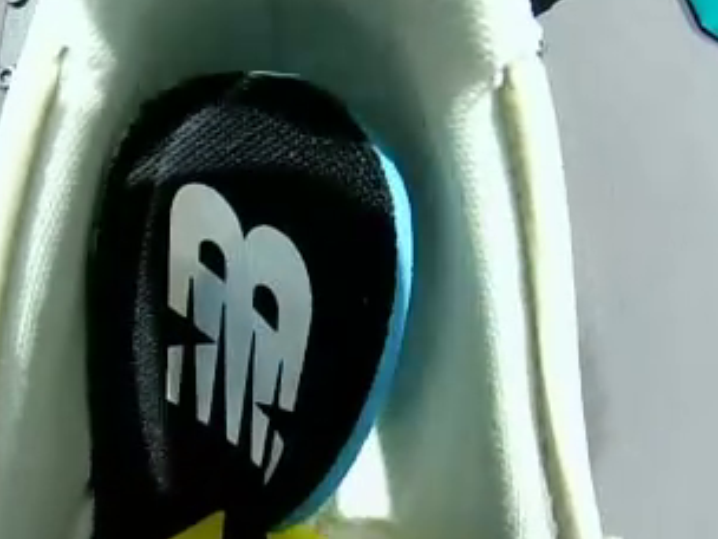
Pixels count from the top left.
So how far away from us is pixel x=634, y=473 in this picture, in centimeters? Approx. 15.5 centimeters.
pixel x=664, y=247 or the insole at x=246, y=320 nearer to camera The insole at x=246, y=320.
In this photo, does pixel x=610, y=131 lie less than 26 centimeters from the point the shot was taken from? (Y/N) Y.
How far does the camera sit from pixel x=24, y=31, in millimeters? Approx. 80 millimeters.
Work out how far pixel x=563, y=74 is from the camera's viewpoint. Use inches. Approx. 6.9 inches.
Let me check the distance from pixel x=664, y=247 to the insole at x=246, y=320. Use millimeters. Approx. 168 millimeters.
